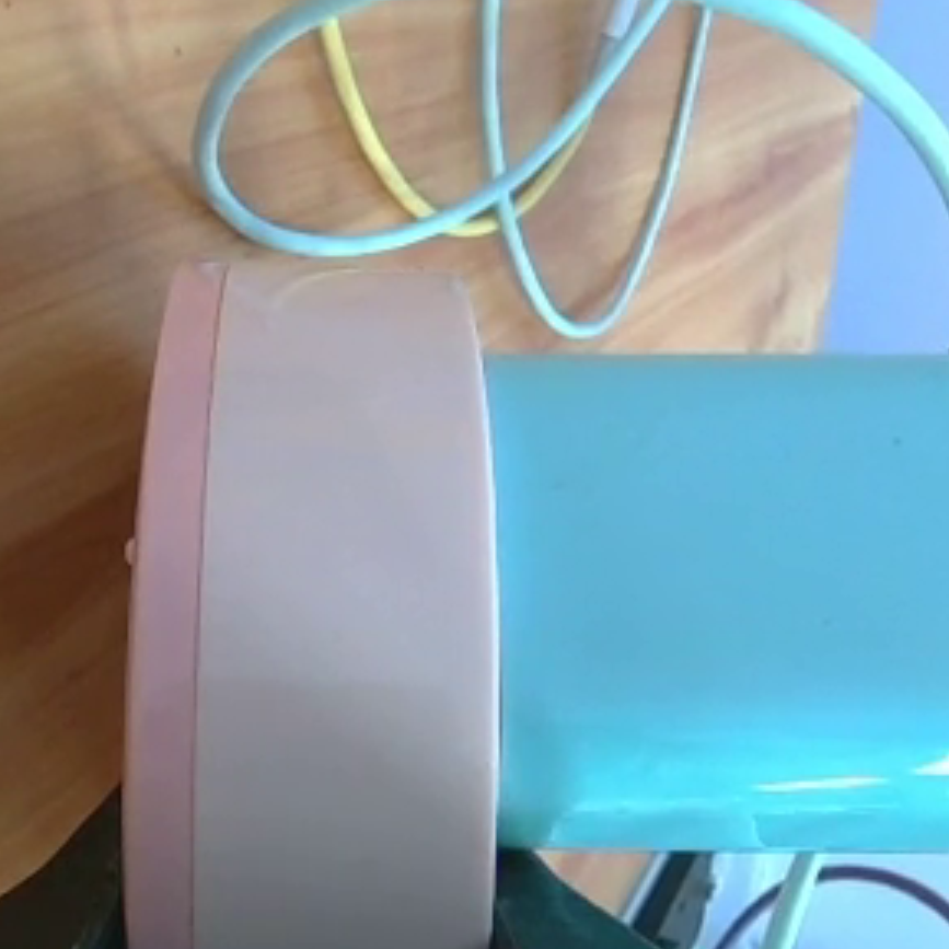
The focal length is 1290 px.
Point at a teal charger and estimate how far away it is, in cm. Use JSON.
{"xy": [770, 645], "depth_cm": 10.0}
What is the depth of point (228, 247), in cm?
17.2
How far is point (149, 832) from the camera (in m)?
0.095
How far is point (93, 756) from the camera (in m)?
0.173
